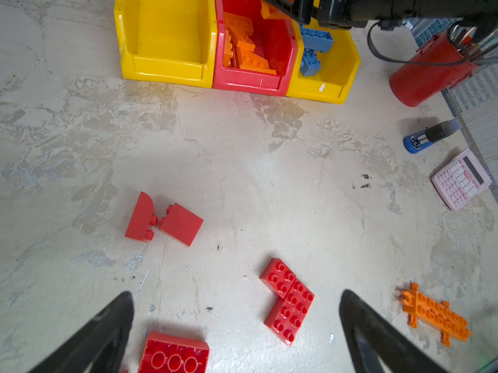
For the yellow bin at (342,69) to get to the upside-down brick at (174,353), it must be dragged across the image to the left.
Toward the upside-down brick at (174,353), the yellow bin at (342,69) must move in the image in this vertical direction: down.
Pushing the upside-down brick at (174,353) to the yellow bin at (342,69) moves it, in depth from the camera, farther
